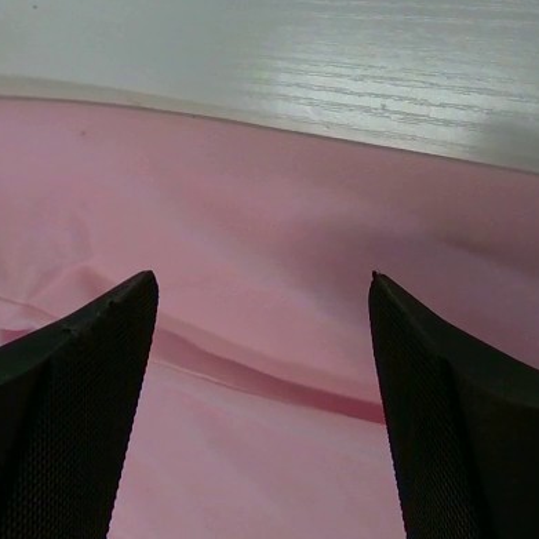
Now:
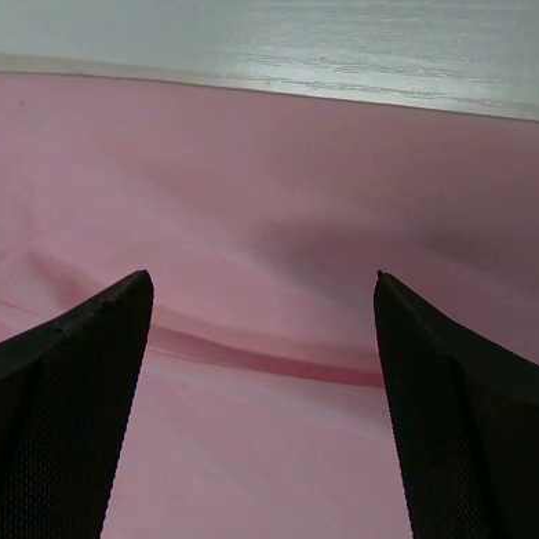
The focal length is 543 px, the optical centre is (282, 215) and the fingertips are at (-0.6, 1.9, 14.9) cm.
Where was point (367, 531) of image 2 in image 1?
out of view
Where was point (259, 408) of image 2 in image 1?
[305, 441]
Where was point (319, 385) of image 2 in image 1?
[363, 422]
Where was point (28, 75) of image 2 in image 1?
[90, 104]
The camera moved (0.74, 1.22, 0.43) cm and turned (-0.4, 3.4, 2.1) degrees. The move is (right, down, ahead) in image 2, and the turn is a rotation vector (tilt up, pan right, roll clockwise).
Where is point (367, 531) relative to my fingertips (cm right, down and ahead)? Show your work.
Match in image 1: out of view, so can't triangulate
Depth ≈ 19.5 cm
Right of the camera ≈ 3.1 cm
Down from the camera ≈ 11.5 cm
From the fingertips = (right, down, depth) - fingertips = (3.1, 11.5, 19.5) - (-0.6, 1.9, 14.9) = (3.7, 9.6, 4.6) cm
Would the fingertips close on that exact spot? no
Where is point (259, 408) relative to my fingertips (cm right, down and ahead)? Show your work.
Match in image 1: (305, 441)
Lens distortion: small
Corrected for the turn = (305, 441) rotated by (0.4, -3.4, -2.1) degrees = (281, 436)
Parallax in y = 436 - 408 = 28 px
Pixels from centre = 436 - 215 = 221 px
Depth = (focal length · move down - pixels from centre · move ahead) / parallax = (543 · 1.22 - 221 · 0.43) / 28 = (662.46 - 95.03) / 28 = 567.43 / 28 = 20.3 cm
Right of the camera = (x - centre x) · depth / focal length = (259 - 282) · 20.3 / 543 = -0.9 cm
Down from the camera = (y - centre y) · depth / focal length = (408 - 215) · 20.3 / 543 = 7.2 cm
From the fingertips = (right, down, depth) - fingertips = (-0.9, 7.2, 20.3) - (-0.6, 1.9, 14.9) = (-0.3, 5.3, 5.4) cm
Would the fingertips close on that exact spot? no
